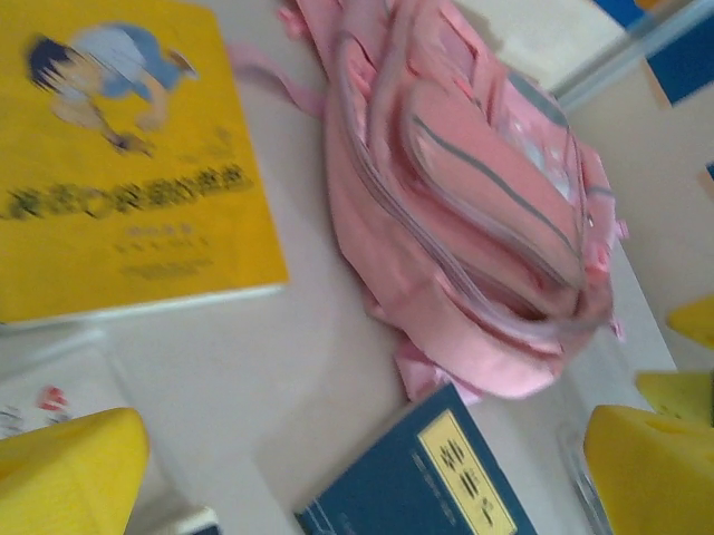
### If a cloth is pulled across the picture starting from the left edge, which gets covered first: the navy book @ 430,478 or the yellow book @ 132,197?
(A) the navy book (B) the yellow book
(B) the yellow book

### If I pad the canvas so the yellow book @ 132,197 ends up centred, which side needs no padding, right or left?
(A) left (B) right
(B) right

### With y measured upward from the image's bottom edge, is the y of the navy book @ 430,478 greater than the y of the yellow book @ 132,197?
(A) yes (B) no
(B) no

